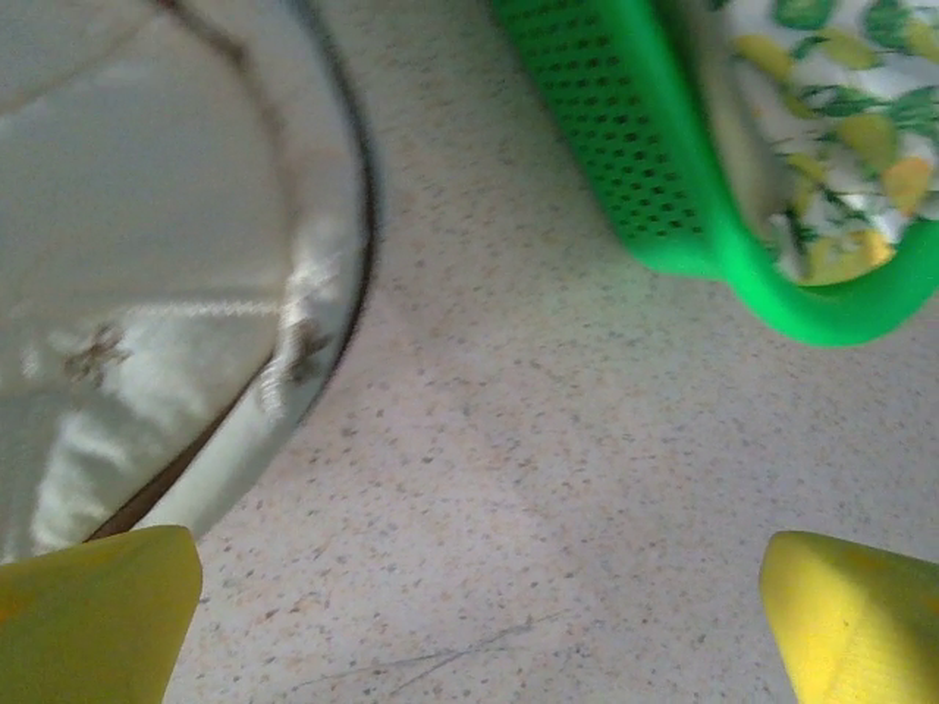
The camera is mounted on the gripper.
With col = int(2 * x / width), which index would the lemon-print cloth seen at (837, 74) get, column 0 or column 1?
Answer: Column 1.
To move the fabric seen at (184, 235) closer to the middle of the picture, which way would it have to go, left or right?
Answer: Right.
Panning which way, left or right, would be a mistake if you want the fabric seen at (184, 235) centred in the shot?
Answer: Right.
